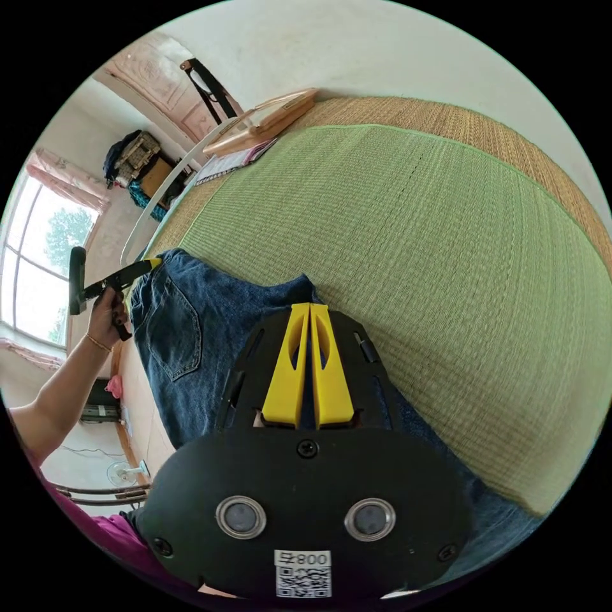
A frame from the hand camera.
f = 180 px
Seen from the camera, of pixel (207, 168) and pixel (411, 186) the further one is pixel (207, 168).
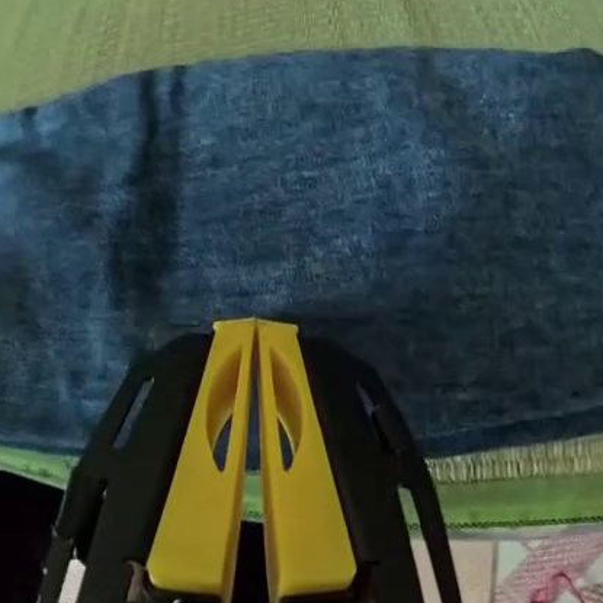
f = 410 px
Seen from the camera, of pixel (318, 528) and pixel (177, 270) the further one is pixel (177, 270).
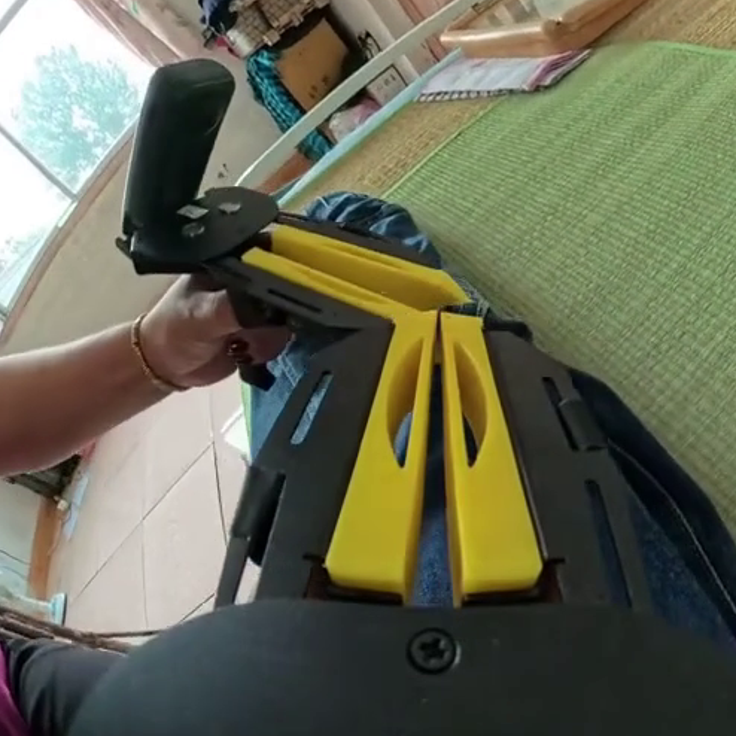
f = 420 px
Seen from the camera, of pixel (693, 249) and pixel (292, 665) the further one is pixel (693, 249).
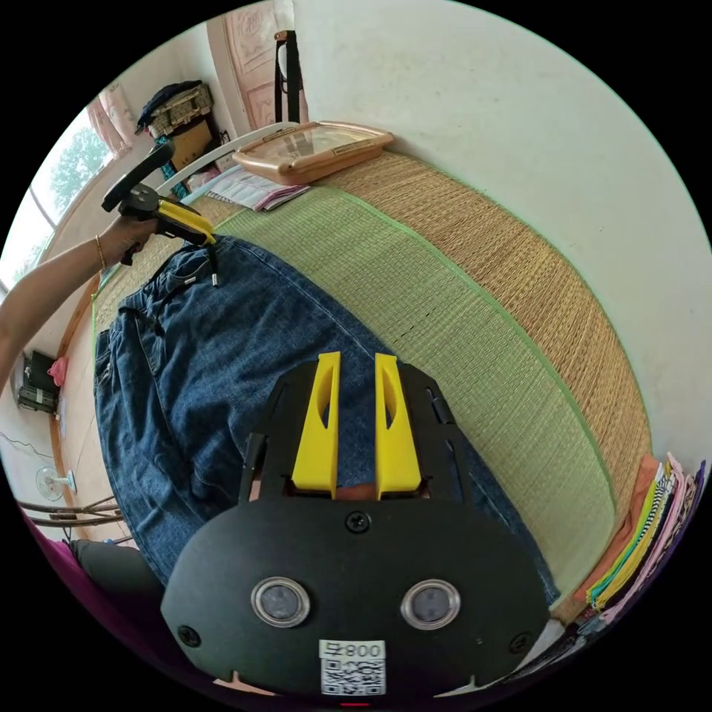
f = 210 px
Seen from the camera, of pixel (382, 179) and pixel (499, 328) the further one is pixel (382, 179).
